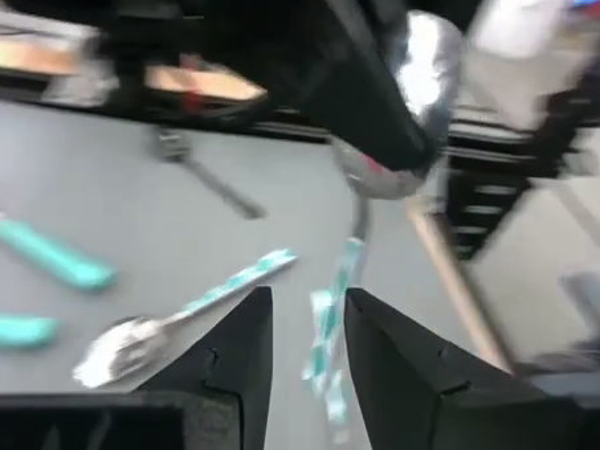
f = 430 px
- Give me the depth of the teal-handled spoons located at <29, 250>. Give it in cm.
- Approximately 33.6 centimeters.
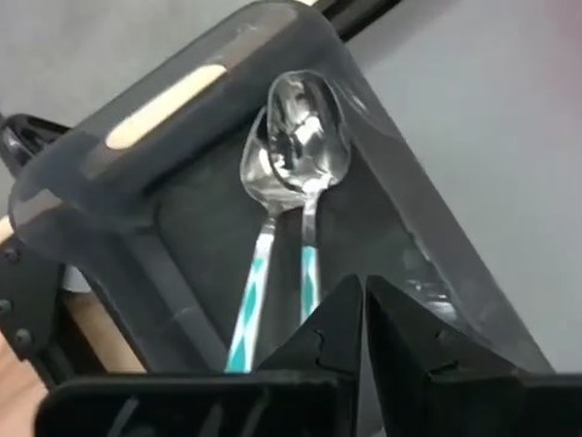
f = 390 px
- Give me the depth of the surface at <393, 107>. Give it in cm.
- Approximately 20.3 centimeters.
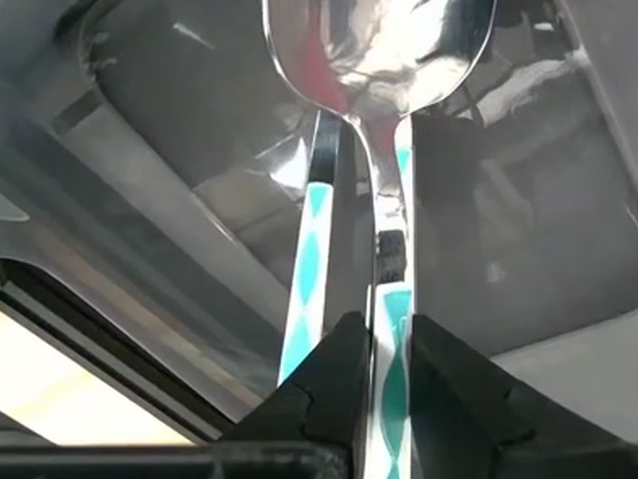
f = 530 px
- Give me the depth of the surface at <7, 70>. Give it in cm.
- Approximately 14.4 centimeters.
